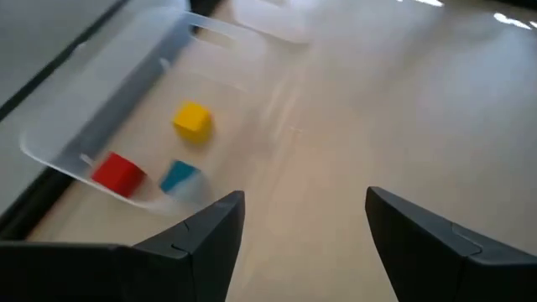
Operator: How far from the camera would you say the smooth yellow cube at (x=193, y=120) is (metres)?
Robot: Estimated at 0.272 metres.
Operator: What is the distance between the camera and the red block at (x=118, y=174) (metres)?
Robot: Estimated at 0.240 metres.
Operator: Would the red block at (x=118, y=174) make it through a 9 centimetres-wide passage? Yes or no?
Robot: yes
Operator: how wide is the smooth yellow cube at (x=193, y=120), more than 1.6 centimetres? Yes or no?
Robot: yes
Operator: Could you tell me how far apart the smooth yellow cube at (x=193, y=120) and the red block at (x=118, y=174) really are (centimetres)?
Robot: Best guess: 8.4 centimetres.
